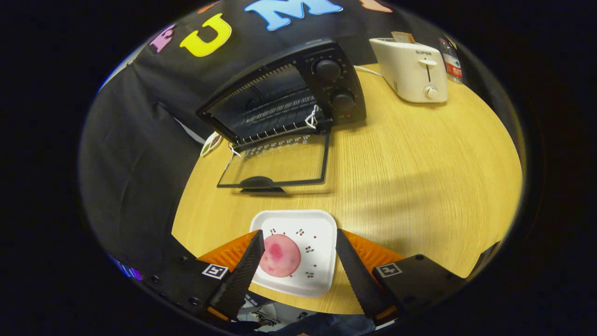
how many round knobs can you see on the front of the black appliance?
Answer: two knobs
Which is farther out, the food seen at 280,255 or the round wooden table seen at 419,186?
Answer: the food
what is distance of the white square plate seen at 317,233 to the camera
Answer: approximately 20.3 cm
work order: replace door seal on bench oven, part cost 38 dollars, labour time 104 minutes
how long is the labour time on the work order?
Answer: the labour time is 104 minutes.
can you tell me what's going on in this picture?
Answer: a gripper is held over a white dish with a round pink item on it, on a wooden table with an open black toaster oven and other kitchen things behind.
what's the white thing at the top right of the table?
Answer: it's a white toaster with a slice of bread sticking out of the top.
